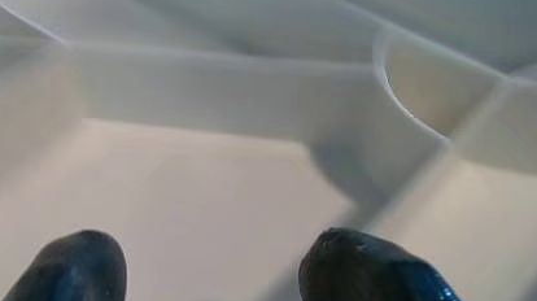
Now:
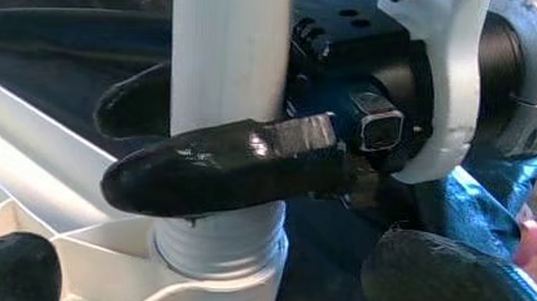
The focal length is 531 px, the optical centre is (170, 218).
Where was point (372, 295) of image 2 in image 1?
on the gripper
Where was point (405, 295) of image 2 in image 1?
on the gripper
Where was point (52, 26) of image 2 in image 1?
out of view
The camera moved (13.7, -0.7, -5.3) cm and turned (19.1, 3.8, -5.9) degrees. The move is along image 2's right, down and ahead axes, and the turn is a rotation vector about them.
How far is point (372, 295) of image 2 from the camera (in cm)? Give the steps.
Match in image 1: it moves with the camera, so can't triangulate
Estimated depth ≈ 9.9 cm
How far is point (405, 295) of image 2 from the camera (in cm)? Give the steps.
Match in image 1: it moves with the camera, so can't triangulate
Estimated depth ≈ 8.6 cm
